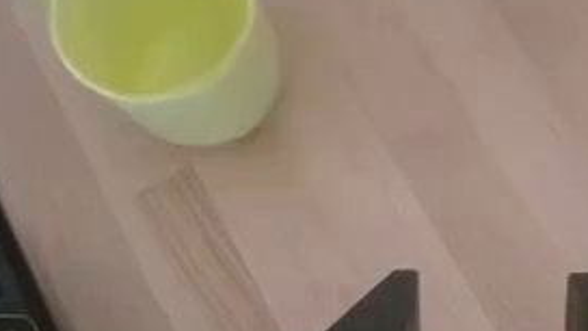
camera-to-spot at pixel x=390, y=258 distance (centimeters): 35.9
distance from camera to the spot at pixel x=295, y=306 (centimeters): 36.2
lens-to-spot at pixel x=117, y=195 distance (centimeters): 39.6
